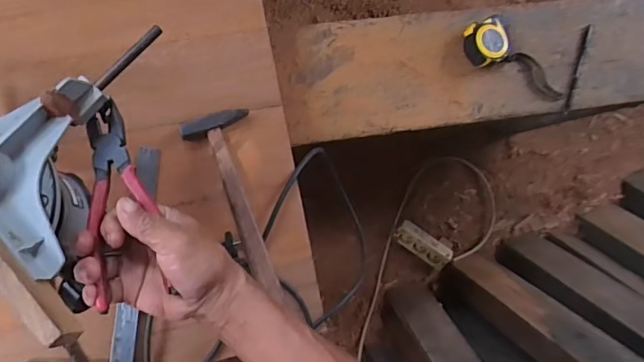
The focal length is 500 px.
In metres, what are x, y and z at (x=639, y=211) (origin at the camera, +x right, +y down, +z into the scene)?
(0.886, 0.083, 1.485)

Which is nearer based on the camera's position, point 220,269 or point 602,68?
point 220,269

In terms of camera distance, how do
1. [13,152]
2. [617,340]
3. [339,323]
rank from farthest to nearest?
[339,323]
[617,340]
[13,152]

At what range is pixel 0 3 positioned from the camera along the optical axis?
56.6 cm

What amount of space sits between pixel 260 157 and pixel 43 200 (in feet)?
1.009

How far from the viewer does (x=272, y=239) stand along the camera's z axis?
25.92 inches

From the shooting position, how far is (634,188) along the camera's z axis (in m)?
1.493

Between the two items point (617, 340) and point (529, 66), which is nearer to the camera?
point (529, 66)

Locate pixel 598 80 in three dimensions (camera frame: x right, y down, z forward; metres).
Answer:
(0.434, -0.159, 0.823)

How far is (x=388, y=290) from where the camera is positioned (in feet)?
4.475

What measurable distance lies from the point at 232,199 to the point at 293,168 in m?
0.101

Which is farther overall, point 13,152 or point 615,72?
point 615,72

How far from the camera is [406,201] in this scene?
4.562 feet

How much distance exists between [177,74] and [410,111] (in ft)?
1.143

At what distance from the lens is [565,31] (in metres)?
0.813

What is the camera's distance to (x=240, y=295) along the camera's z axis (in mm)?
435

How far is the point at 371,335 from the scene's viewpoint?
1.344 meters

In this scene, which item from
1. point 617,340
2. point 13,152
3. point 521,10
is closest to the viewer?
point 13,152

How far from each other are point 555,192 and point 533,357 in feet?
1.725

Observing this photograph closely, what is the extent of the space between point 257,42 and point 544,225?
44.91 inches

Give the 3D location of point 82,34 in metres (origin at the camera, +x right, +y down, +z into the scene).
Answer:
(-0.299, -0.182, 0.586)

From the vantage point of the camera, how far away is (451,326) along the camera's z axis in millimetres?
1247

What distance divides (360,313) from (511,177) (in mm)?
579
